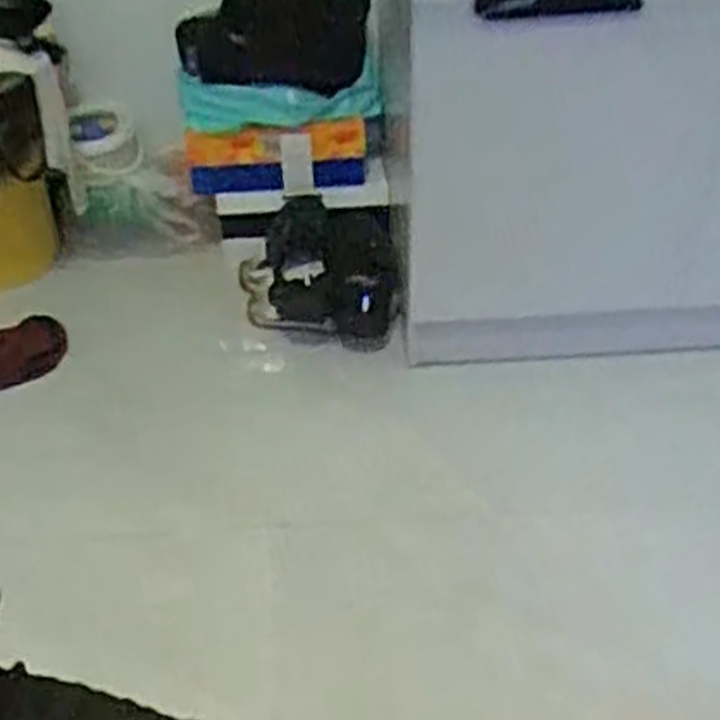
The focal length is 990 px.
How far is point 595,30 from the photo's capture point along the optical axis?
1171 millimetres

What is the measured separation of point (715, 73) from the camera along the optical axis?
49.51 inches

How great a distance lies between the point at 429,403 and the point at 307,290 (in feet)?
0.837

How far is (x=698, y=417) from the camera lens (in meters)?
1.296

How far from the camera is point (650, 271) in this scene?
1522 mm

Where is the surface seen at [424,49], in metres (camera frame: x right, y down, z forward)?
(0.080, -0.384, 1.252)

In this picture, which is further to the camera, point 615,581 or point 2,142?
point 2,142

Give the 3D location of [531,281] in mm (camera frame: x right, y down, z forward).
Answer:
(257, -117, 1505)

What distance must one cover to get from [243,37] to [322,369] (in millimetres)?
519

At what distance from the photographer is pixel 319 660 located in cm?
117.6

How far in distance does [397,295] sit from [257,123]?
13.05 inches

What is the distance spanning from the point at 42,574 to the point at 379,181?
766 millimetres

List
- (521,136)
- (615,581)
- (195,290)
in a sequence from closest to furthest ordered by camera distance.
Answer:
(615,581), (521,136), (195,290)

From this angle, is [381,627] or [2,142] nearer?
[381,627]

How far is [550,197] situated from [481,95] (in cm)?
21.1

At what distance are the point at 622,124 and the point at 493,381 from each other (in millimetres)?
406

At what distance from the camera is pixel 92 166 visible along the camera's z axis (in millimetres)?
1572

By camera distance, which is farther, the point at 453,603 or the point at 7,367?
the point at 7,367

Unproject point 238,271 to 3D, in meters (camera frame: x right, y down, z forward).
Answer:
(-0.206, -0.150, 1.689)

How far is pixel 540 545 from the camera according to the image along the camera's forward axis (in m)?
1.226

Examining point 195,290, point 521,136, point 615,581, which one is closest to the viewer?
point 615,581

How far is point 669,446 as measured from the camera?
1.270m

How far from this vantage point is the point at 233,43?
155.3 cm
